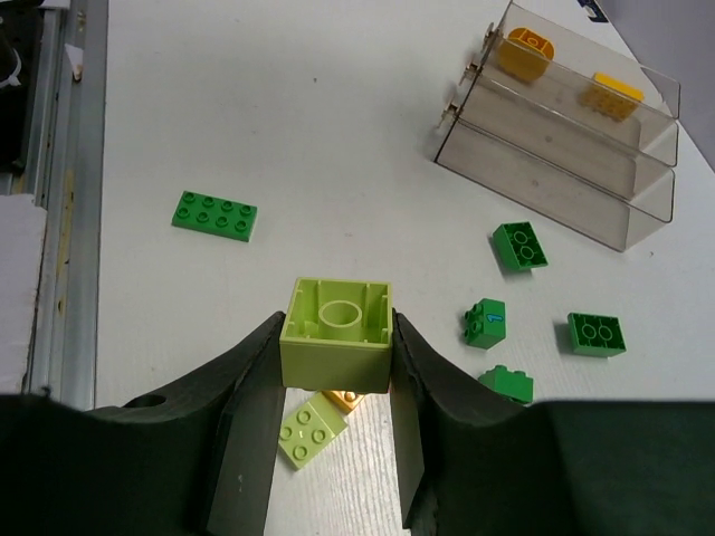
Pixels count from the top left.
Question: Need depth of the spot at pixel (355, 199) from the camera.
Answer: 42 cm

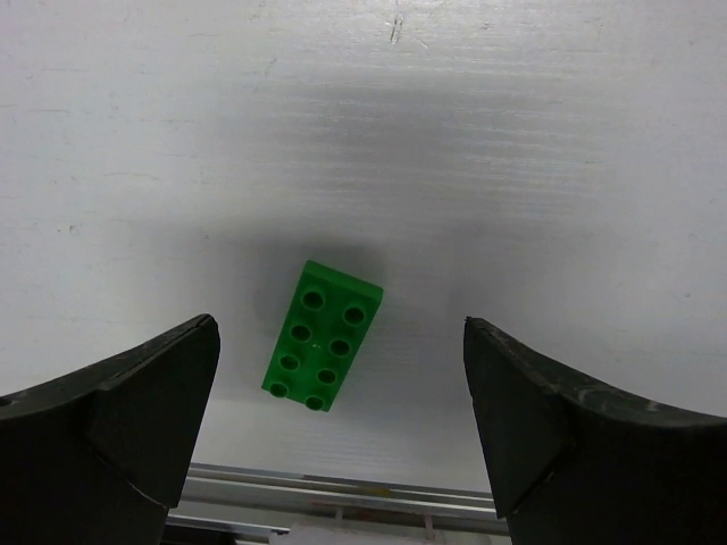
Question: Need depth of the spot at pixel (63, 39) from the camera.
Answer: 14 cm

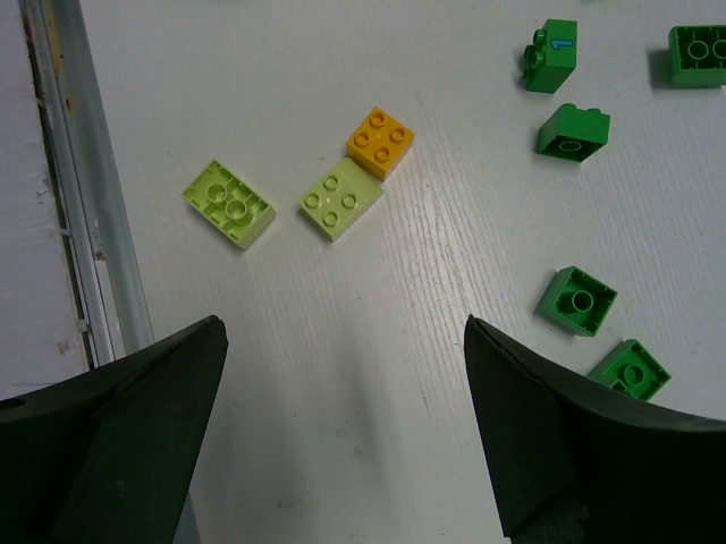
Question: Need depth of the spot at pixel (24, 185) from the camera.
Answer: 29 cm

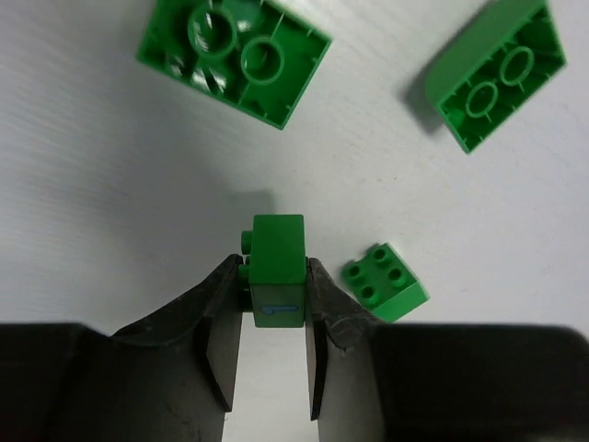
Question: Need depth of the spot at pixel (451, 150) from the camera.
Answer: 17 cm

